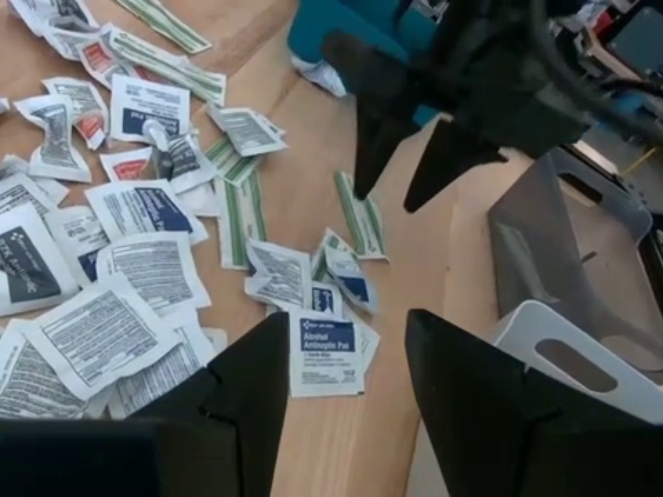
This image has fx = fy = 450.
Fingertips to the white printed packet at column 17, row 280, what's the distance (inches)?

6.6

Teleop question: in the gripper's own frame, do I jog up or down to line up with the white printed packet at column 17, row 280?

down

